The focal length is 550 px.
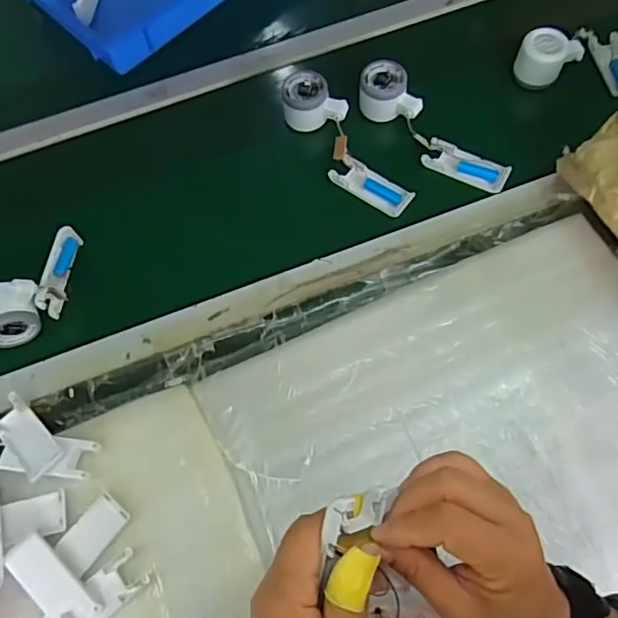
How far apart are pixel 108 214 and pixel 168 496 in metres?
0.40

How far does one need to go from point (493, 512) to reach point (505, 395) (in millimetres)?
303

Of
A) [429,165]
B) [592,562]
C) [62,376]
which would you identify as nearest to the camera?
[592,562]

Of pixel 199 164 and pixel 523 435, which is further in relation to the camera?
pixel 199 164

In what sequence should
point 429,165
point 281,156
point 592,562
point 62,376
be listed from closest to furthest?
point 592,562 → point 62,376 → point 429,165 → point 281,156

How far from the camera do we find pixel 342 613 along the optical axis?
27.3 centimetres

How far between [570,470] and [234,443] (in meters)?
0.34

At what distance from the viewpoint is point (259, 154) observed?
0.77 metres

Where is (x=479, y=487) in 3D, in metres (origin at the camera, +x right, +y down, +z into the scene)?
(0.094, 0.098, 0.302)

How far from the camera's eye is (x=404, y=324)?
0.60m

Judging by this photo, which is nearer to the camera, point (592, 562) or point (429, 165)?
point (592, 562)

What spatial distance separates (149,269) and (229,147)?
0.678 ft

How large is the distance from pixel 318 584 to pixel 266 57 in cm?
69.4

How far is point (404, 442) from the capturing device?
0.56m

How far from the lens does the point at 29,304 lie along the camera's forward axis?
60.3 centimetres

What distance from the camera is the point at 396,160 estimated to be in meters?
0.73

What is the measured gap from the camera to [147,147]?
753mm

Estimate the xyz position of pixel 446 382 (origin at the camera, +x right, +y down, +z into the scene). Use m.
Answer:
(0.145, 0.077, 0.580)

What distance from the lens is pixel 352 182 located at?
0.68 metres

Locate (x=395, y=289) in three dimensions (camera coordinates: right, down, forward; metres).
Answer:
(0.099, -0.022, 0.629)

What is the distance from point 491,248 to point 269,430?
0.32 meters

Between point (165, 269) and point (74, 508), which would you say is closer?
point (74, 508)

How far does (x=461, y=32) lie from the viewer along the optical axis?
0.79 meters
